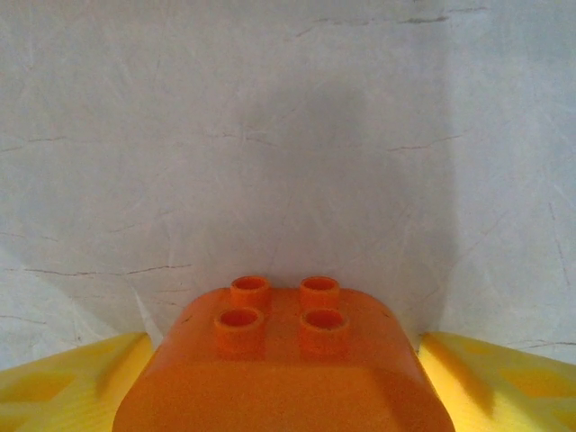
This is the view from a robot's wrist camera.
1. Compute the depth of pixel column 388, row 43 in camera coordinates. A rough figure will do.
0.08 m
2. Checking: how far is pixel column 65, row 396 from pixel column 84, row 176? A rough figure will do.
0.05 m
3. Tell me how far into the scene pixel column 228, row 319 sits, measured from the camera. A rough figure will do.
0.07 m
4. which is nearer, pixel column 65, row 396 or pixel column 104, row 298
pixel column 65, row 396
